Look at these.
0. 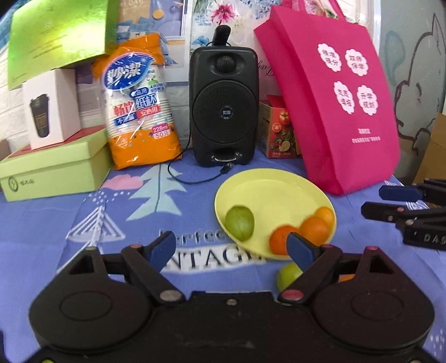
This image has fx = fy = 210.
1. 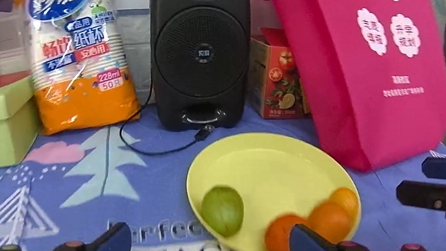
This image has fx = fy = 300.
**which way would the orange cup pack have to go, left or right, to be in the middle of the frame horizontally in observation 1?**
Right

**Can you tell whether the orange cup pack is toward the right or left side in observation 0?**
Left

